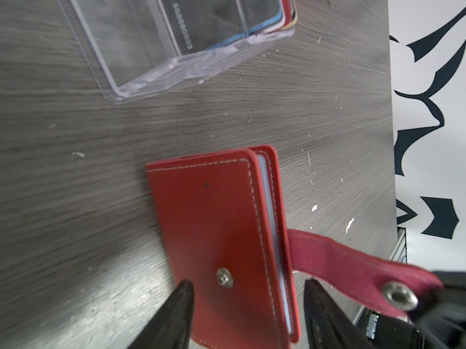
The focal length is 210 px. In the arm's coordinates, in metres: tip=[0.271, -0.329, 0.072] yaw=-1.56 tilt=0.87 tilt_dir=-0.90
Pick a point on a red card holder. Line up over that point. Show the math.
Red card holder: pixel (218, 228)
Spot straight below the gripper: (242, 296)
Gap right in the picture ≈ -0.009 m
Gap up in the picture ≈ 0.029 m
Picture right, in the arm's axes = (cos(yaw), sin(yaw)) = (cos(-1.56), sin(-1.56)) = (0.011, -1.000)
Picture up, in the arm's axes = (-sin(yaw), cos(yaw)) = (1.000, 0.011)
Move = gap right · picture right + gap up · picture up = -0.009 · (0.011, -1.000) + 0.029 · (1.000, 0.011) = (0.029, 0.009) m
New position = tip + move = (0.271, -0.329) + (0.029, 0.009) = (0.300, -0.320) m
Length of the move = √(0.029² + 0.009²) = 0.030 m
Already lined up (within 0.02 m)? 0.030 ≥ 0.02, so no
